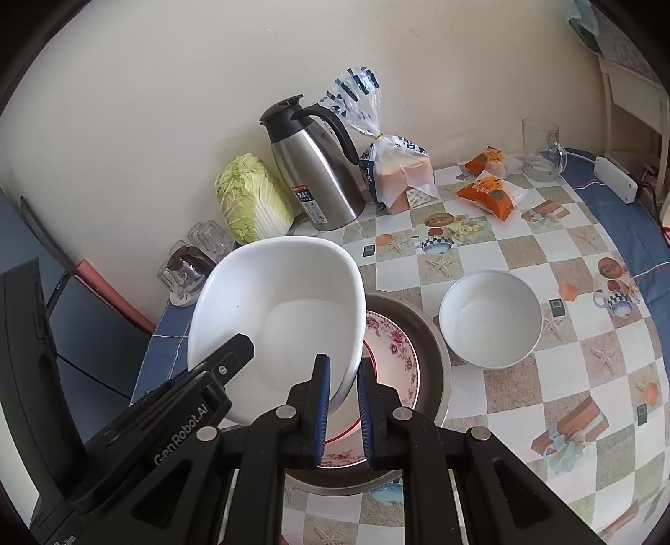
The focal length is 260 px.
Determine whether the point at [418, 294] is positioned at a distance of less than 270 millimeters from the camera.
nope
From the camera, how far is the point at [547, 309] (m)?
approximately 0.244 meters
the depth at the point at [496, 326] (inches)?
approximately 10.0 inches
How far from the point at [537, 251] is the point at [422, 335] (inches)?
approximately 9.2 inches
